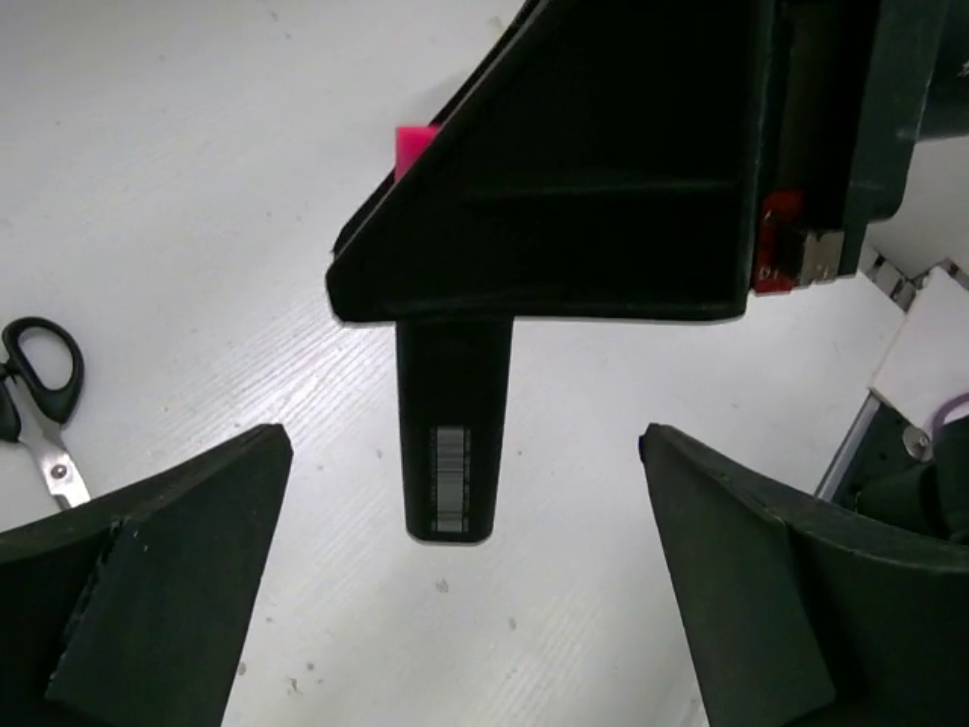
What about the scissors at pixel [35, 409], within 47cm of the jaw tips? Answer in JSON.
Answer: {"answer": true}
